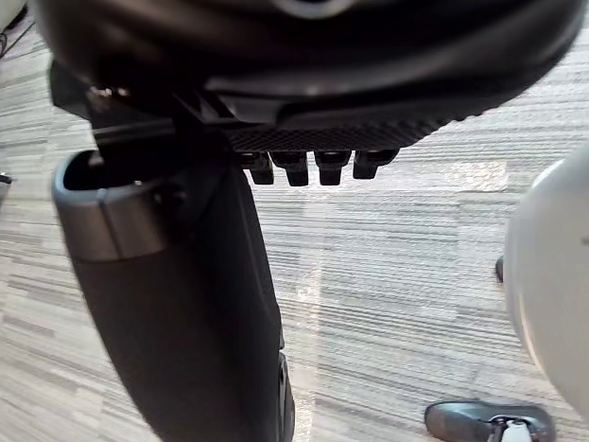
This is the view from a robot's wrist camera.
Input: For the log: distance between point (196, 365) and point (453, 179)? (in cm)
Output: 60 cm
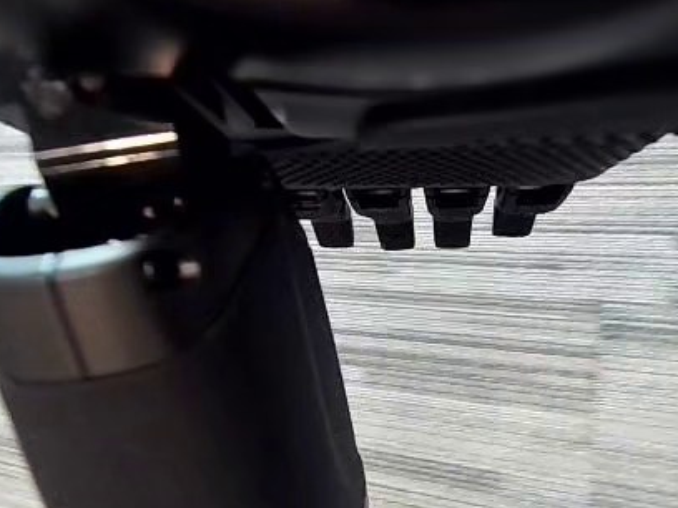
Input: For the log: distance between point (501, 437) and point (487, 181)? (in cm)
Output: 53 cm
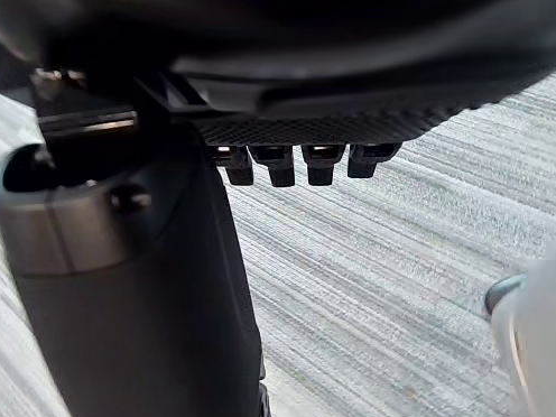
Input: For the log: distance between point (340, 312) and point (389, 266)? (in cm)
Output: 11 cm
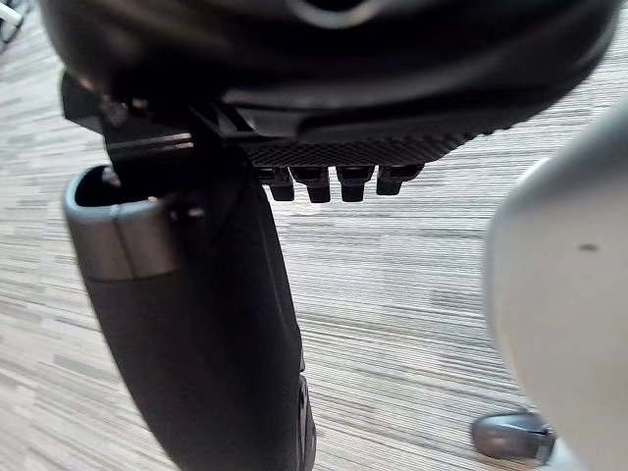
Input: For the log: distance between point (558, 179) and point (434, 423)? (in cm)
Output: 47 cm
